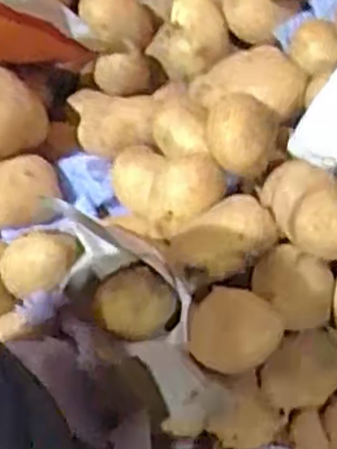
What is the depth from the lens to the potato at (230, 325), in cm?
60.2
